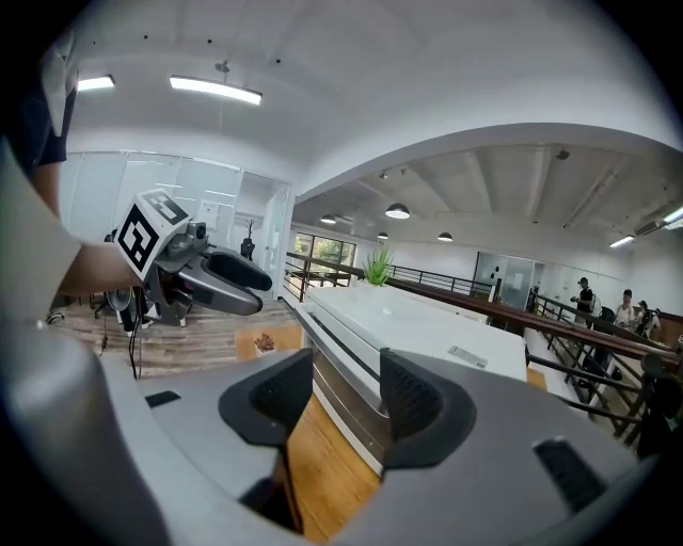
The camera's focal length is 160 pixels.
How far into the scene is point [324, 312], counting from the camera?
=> 30.8cm.
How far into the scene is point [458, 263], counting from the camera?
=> 494.9cm.
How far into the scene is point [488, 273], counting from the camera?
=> 442.8cm.
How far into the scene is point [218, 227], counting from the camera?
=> 223.7cm.
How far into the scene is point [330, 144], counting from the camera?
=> 207.6cm.
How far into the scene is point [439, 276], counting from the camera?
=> 539.9cm.
